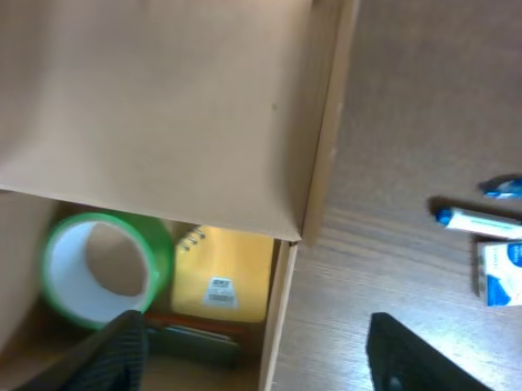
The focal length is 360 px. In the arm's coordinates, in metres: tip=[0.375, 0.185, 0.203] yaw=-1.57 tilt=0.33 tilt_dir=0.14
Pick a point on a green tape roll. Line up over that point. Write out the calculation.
Green tape roll: pixel (91, 306)
Going straight down, the gripper lands at: (267, 237)
Error right in the image ≈ -0.142 m
Error up in the image ≈ -0.074 m
Image right, in the arm's axes = (cos(yaw), sin(yaw)) = (cos(-1.57), sin(-1.57)) = (0.001, -1.000)
Image up, in the arm's axes = (-sin(yaw), cos(yaw)) = (1.000, 0.001)
Move = error right × image right + error up × image up = -0.142 × (0.001, -1.000) + (-0.074) × (1.000, 0.001) = (-0.074, 0.142) m
Target = tip + move = (0.375, 0.185) + (-0.074, 0.142) = (0.301, 0.327) m
Length of the move = √((-0.074)² + 0.142²) = 0.160 m
Lined up already (within 0.02 m)? 0.160 ≥ 0.02, so no
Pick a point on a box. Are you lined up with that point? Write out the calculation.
Box: pixel (148, 106)
Going straight down, the gripper lands at: (267, 237)
Error right in the image ≈ -0.068 m
Error up in the image ≈ 0.073 m
Image right, in the arm's axes = (cos(yaw), sin(yaw)) = (cos(-1.57), sin(-1.57)) = (0.001, -1.000)
Image up, in the arm's axes = (-sin(yaw), cos(yaw)) = (1.000, 0.001)
Move = error right × image right + error up × image up = -0.068 × (0.001, -1.000) + 0.073 × (1.000, 0.001) = (0.073, 0.068) m
Target = tip + move = (0.375, 0.185) + (0.073, 0.068) = (0.448, 0.253) m
Length of the move = √(0.073² + 0.068²) = 0.100 m
Lined up (within 0.02 m)? 0.100 ≥ 0.02, so no
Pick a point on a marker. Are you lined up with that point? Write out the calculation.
Marker: pixel (479, 223)
Going straight down, the gripper lands at: (267, 237)
Error right in the image ≈ 0.163 m
Error up in the image ≈ -0.005 m, ignoring height (the point only appears above the landing spot because of the viewpoint)
Image right, in the arm's axes = (cos(yaw), sin(yaw)) = (cos(-1.57), sin(-1.57)) = (0.001, -1.000)
Image up, in the arm's axes = (-sin(yaw), cos(yaw)) = (1.000, 0.001)
Move = error right × image right + error up × image up = 0.163 × (0.001, -1.000) + (-0.005) × (1.000, 0.001) = (-0.005, -0.163) m
Target = tip + move = (0.375, 0.185) + (-0.005, -0.163) = (0.370, 0.022) m
Length of the move = √((-0.005)² + (-0.163)²) = 0.163 m
Lined up (within 0.02 m)? 0.163 ≥ 0.02, so no
